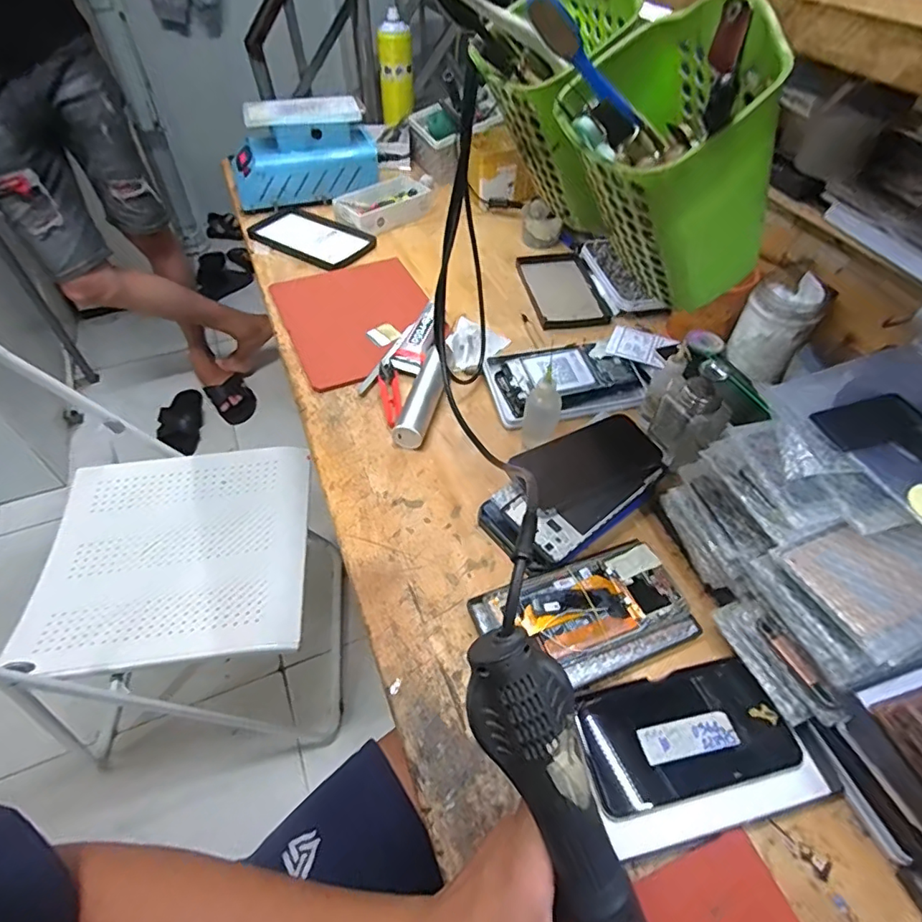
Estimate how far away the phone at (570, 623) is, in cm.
44.4
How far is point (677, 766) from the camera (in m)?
0.384
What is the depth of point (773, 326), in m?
0.567
